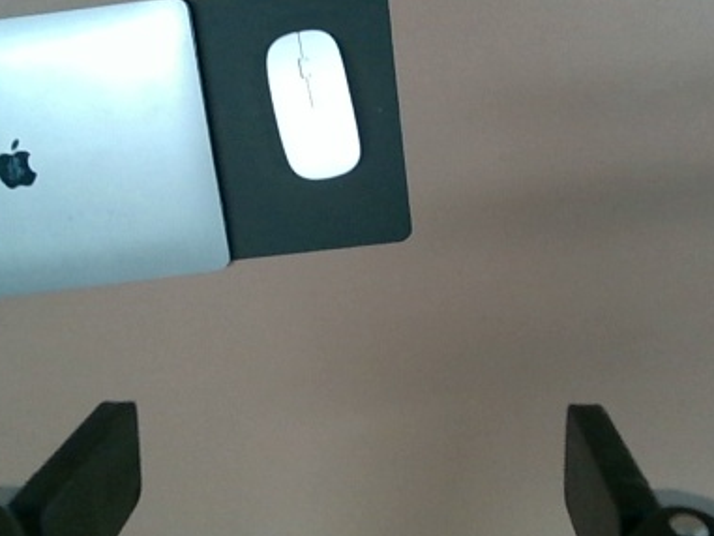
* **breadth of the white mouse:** 5.8 cm.
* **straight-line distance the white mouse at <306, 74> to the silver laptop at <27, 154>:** 22.3 cm.
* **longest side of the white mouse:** 11.2 cm.
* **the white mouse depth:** 54.6 cm.
